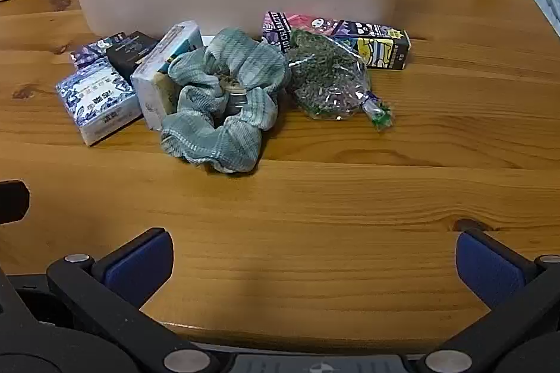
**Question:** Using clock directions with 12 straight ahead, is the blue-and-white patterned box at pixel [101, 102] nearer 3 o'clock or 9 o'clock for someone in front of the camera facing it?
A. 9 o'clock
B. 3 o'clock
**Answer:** B. 3 o'clock

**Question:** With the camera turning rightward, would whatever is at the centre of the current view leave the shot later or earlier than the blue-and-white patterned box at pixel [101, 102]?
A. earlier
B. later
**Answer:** B. later

